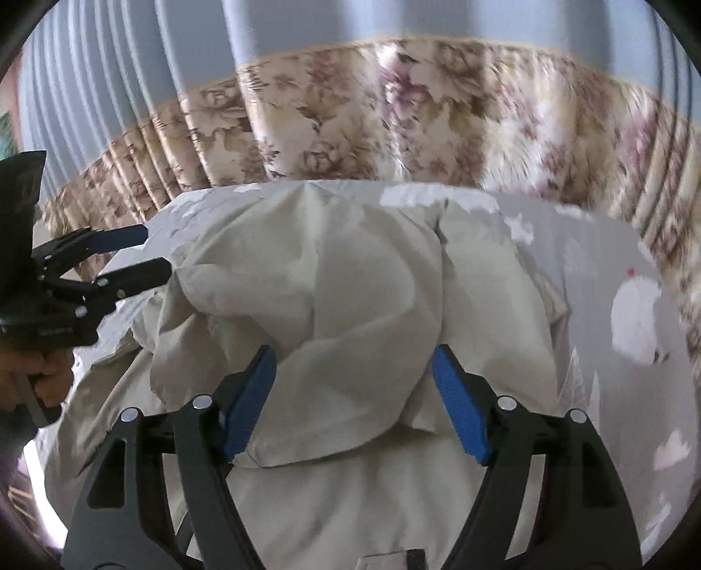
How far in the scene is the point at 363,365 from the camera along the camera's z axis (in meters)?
0.15

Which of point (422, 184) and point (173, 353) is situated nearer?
point (173, 353)

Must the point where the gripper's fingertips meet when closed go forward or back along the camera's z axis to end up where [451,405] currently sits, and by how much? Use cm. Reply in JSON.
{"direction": "back", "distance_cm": 4.3}

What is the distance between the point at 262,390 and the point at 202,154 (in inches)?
25.00

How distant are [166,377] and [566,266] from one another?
412 mm

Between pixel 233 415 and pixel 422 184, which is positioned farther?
pixel 422 184

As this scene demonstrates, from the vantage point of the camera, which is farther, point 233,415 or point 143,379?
point 143,379

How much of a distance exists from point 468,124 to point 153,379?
0.60m

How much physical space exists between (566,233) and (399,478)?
1.139ft

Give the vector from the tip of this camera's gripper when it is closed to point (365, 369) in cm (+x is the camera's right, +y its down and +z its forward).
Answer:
(0.7, 1.3, 1.7)

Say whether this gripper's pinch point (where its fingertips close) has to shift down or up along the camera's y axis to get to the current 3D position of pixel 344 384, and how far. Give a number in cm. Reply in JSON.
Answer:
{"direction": "down", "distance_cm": 2.2}

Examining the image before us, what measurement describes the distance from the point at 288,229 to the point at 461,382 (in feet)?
0.70

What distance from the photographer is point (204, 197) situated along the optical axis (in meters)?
0.53

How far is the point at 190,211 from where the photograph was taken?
502 millimetres

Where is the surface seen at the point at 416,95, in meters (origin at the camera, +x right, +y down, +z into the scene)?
(0.108, -0.303, 0.358)

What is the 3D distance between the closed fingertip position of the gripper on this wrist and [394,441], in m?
0.09

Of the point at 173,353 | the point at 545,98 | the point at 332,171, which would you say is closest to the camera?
the point at 173,353

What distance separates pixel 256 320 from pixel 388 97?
41.1 cm

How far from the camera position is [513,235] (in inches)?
11.28

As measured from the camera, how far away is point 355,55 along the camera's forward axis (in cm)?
37.0

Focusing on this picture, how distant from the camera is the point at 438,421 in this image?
14.5 centimetres

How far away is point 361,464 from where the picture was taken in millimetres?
153

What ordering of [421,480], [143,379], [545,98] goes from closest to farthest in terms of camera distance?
[421,480] < [143,379] < [545,98]

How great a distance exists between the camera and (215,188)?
565 mm

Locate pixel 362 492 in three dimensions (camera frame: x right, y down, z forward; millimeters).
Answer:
(8, 140, 139)

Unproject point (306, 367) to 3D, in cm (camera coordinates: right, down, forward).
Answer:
(-2.5, 4.9, 14.6)

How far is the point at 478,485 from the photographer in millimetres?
126
